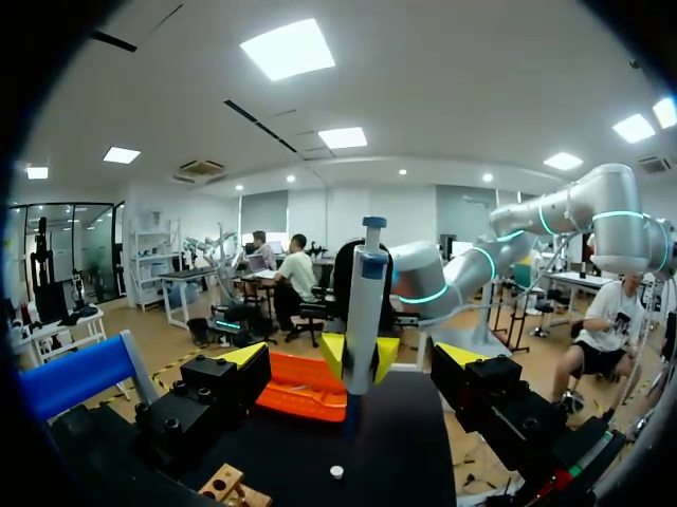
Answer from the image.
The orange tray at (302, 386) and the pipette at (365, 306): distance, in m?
0.541
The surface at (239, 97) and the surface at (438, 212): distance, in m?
4.717
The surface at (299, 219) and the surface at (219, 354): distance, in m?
4.199
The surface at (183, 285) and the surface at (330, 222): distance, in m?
3.663
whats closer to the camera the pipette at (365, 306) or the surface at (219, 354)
pipette at (365, 306)
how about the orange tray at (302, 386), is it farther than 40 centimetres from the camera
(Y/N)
Y
